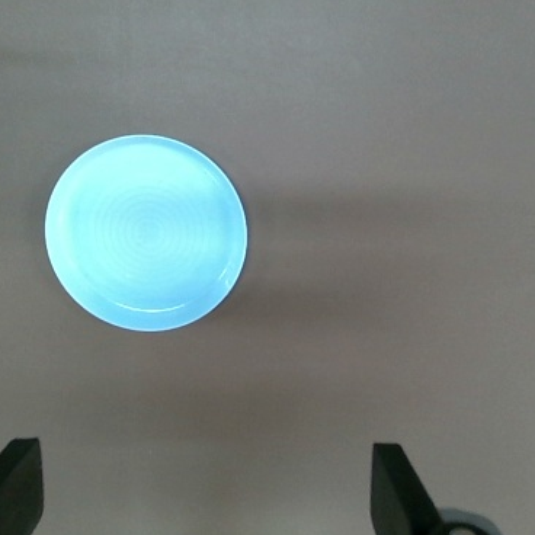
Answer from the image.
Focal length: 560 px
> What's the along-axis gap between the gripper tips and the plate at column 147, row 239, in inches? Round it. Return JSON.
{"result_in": 15}
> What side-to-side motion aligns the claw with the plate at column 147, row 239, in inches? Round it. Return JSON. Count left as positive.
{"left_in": 3}
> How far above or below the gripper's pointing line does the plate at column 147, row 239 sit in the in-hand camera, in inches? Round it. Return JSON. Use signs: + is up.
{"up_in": 1}
